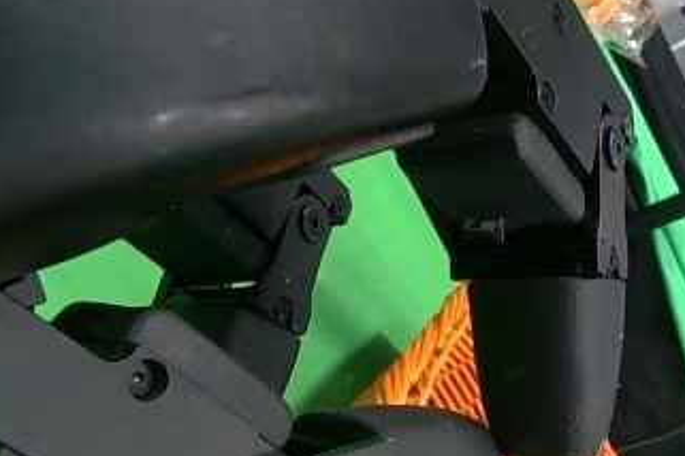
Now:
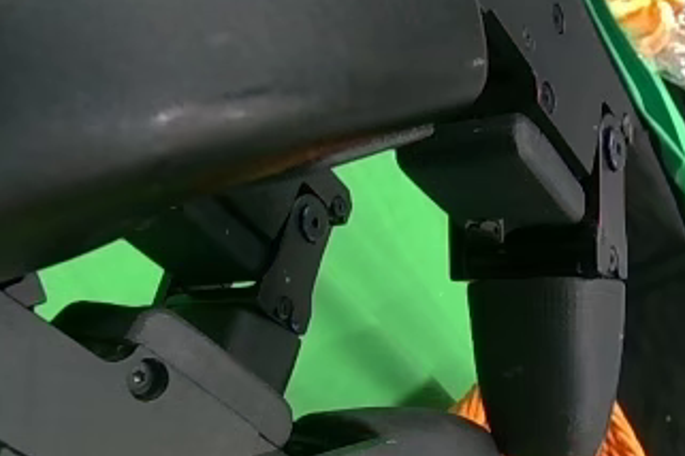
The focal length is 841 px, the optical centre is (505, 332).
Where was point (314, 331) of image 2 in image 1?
hidden
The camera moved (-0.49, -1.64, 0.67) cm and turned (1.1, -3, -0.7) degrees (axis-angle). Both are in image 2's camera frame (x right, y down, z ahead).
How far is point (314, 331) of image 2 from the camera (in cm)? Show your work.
In image 1: hidden, so can't triangulate
Depth ~ 38.5 cm
